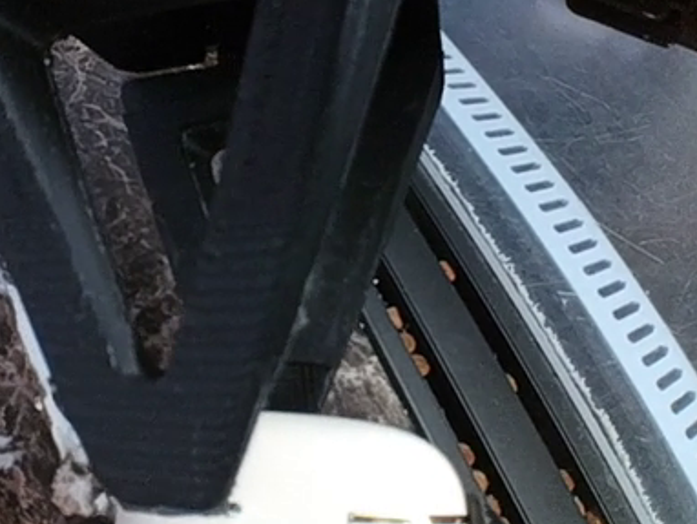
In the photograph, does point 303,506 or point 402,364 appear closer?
point 303,506

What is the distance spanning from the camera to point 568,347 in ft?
0.703

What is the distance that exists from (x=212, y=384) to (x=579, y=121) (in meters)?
0.293

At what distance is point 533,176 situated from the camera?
0.267 m

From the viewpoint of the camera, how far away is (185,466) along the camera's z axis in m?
0.062

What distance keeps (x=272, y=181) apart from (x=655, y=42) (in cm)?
7.9

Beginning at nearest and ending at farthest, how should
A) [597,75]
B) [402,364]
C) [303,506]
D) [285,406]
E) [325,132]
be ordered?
[325,132]
[303,506]
[285,406]
[402,364]
[597,75]

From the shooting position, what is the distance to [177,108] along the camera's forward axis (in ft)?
0.383

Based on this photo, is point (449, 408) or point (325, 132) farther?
point (449, 408)

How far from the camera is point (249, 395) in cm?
6.1

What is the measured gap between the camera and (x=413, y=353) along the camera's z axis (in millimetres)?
206

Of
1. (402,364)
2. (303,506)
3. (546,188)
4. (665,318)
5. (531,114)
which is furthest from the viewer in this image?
(531,114)

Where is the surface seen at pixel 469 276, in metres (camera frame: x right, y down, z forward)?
(0.044, 0.006, 0.224)

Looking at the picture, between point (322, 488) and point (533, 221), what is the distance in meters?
0.190

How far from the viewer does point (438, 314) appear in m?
0.210

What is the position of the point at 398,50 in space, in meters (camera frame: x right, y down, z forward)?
(0.010, -0.038, 0.108)

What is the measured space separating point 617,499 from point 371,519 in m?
0.143

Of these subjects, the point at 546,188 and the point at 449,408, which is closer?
the point at 449,408

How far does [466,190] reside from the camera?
0.247m

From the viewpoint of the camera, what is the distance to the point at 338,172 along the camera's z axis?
0.198 feet

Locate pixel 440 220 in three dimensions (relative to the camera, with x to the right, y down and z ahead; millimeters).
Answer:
(35, -16, 236)

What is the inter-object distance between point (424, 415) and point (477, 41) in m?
0.221

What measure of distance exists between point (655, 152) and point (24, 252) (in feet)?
1.085
